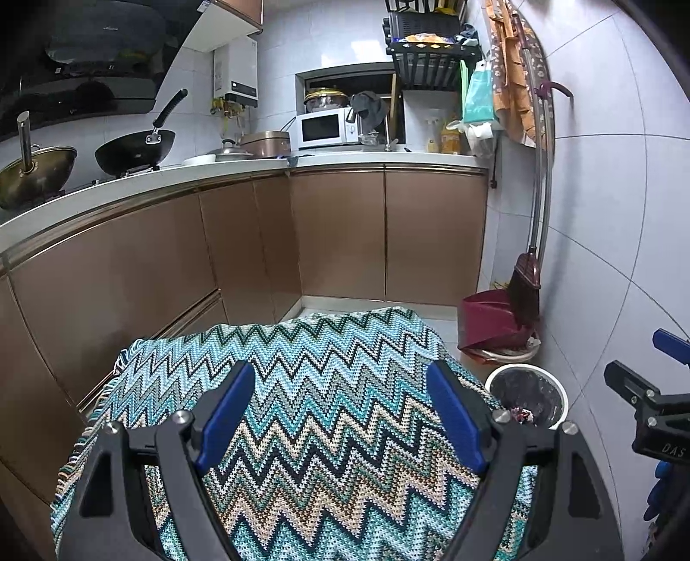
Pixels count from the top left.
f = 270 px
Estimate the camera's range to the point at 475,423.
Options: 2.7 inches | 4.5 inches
2.7 inches
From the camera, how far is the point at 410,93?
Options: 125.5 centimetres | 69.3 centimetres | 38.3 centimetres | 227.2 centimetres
125.5 centimetres
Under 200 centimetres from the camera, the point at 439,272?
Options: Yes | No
Yes
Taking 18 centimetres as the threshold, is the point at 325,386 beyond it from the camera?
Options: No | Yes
Yes
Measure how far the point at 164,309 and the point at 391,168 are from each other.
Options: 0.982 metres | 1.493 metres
0.982 metres
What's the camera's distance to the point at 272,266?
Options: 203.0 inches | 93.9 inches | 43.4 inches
43.4 inches
